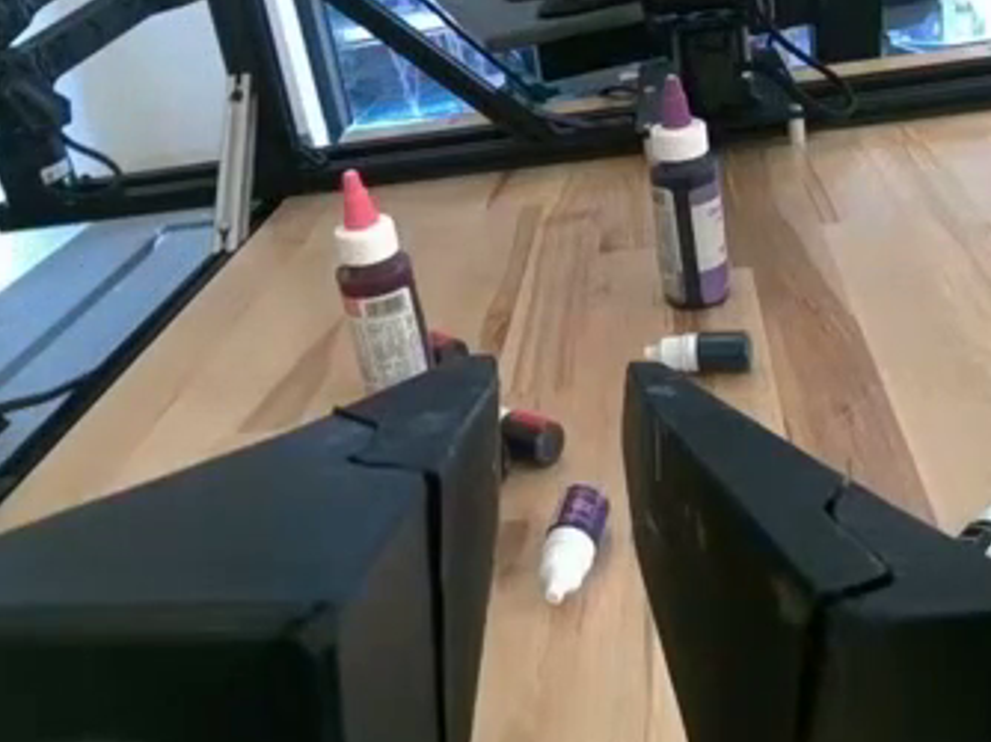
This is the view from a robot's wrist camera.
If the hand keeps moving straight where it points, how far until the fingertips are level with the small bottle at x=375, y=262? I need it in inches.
around 11.6 in
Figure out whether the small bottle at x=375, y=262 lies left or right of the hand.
left
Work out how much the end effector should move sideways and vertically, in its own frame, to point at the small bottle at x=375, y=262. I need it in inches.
left by 2.3 in, down by 4.0 in
